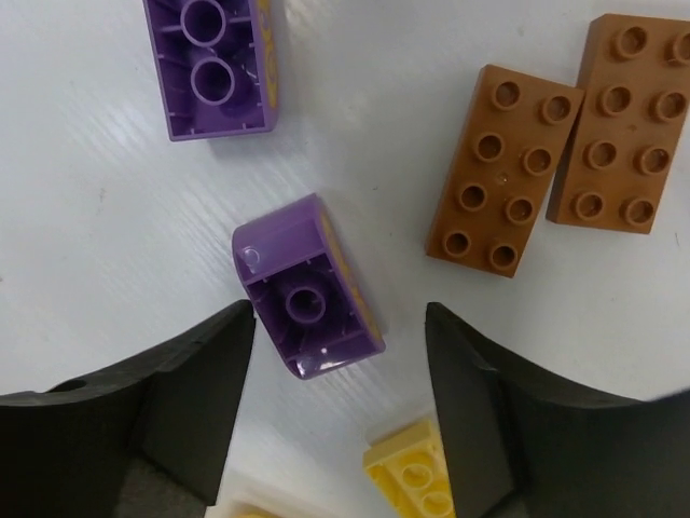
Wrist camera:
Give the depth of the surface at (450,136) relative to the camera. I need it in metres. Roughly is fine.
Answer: Approx. 0.14 m
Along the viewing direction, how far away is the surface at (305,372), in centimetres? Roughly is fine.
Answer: Approx. 15 cm
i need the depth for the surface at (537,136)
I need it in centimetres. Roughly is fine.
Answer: Approx. 13 cm
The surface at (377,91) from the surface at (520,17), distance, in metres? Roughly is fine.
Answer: Approx. 0.05 m
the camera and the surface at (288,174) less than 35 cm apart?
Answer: Yep
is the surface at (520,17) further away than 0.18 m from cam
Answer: Nope
